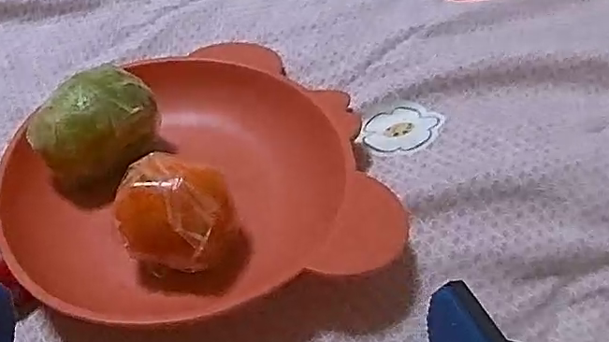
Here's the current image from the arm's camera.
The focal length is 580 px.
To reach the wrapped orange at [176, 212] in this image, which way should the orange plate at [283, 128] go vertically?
Down.
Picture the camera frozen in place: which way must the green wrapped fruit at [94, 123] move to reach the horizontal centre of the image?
Right.
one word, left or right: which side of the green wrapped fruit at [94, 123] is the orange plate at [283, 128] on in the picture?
Right.
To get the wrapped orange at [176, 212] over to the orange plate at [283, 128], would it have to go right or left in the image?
Right.
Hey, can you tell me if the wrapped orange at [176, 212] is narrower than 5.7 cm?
Yes.
